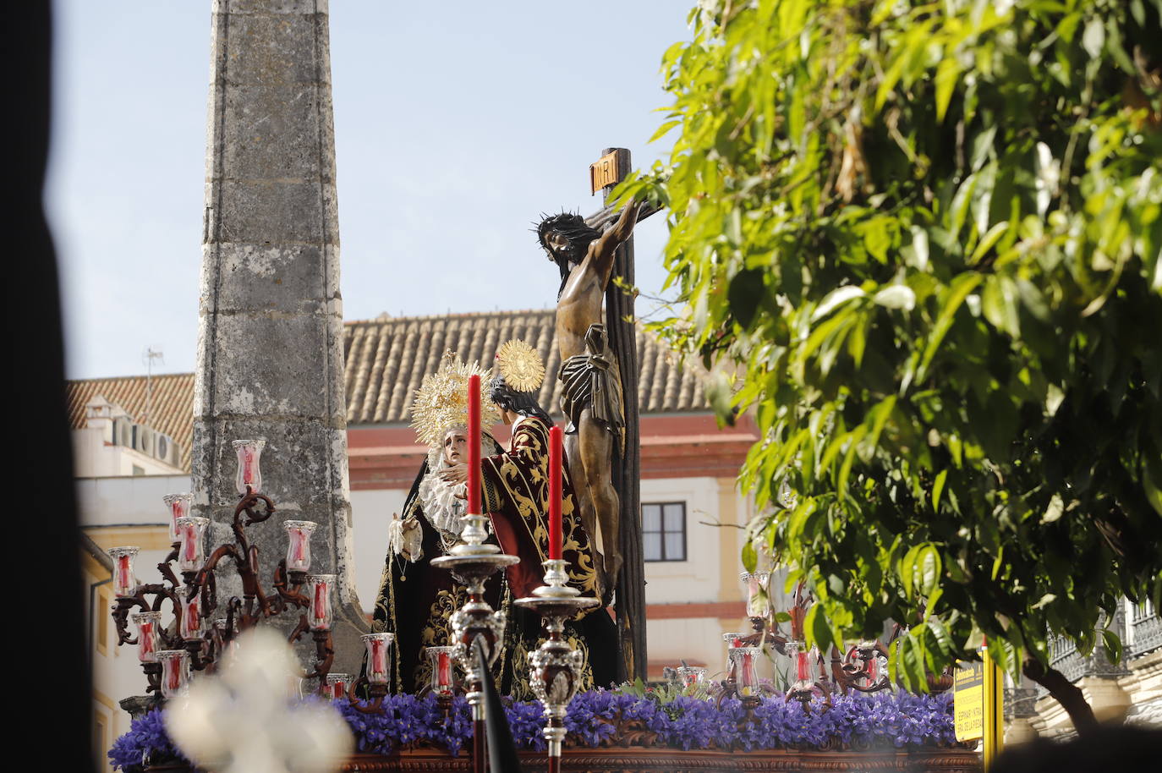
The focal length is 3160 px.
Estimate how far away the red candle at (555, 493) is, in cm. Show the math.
Edges: (555, 426), (555, 560)
Physical size ≈ 36.3 cm
Size in the image = 560 − 426 = 134 px
Distance from the camera = focal length × physical size / size in the image = 3160 × 36.3 / 134 = 856.0 cm
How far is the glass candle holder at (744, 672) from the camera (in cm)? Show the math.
Edges: (744, 646), (744, 698)
Physical size ≈ 22.6 cm
Size in the image = 698 − 646 = 52 px
Distance from the camera = focal length × physical size / size in the image = 3160 × 22.6 / 52 = 1373.4 cm
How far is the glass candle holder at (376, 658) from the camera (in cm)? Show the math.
Edges: (378, 632), (375, 683)
Physical size ≈ 22.0 cm
Size in the image = √((378 − 375)² + (683 − 632)²) = 51 px
Distance from the camera = focal length × physical size / size in the image = 3160 × 22.0 / 51 = 1363.1 cm
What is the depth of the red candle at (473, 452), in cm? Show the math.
Edges: (474, 374), (474, 514)
Physical size ≈ 35.1 cm
Size in the image = 514 − 374 = 140 px
Distance from the camera = focal length × physical size / size in the image = 3160 × 35.1 / 140 = 792.3 cm
